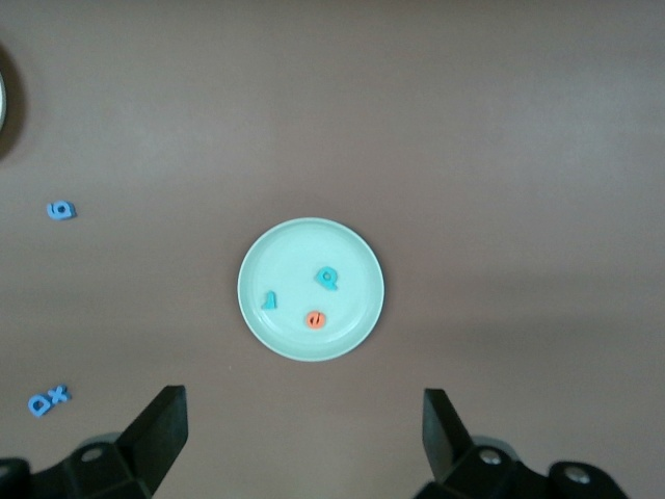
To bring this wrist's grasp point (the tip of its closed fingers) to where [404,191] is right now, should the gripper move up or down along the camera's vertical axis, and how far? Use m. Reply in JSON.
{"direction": "up", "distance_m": 0.140}

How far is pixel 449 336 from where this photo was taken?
573 millimetres

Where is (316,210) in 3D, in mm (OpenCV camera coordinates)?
(-26, -56, 553)

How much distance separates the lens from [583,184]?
53.7cm

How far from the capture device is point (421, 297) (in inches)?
22.29

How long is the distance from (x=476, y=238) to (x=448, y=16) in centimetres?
29.2

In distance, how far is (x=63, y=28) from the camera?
1.732 ft

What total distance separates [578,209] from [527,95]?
0.553ft

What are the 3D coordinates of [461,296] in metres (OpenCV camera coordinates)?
(0.178, 0.064, 0.564)

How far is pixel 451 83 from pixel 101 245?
1.746 ft

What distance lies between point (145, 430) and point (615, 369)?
0.657 metres

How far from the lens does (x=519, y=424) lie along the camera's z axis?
588 millimetres

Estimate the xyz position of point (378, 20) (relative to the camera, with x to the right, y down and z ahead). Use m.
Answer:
(0.056, -0.298, 0.515)

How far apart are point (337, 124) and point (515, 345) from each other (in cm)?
39.9

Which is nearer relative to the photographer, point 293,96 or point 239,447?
point 293,96

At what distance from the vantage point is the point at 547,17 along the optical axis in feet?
1.670

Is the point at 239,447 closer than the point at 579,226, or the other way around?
the point at 579,226

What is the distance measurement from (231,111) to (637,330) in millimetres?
641

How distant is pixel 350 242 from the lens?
1.791 feet

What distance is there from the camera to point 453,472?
0.102m

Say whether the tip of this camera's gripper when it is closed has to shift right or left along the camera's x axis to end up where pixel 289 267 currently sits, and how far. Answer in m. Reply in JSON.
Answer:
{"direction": "left", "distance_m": 0.053}

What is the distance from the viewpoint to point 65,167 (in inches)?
21.85

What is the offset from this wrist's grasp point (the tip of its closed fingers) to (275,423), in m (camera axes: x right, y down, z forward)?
(-0.078, 0.199, 0.438)

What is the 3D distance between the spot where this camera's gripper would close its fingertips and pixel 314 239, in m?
0.396

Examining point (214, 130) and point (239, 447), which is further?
point (239, 447)
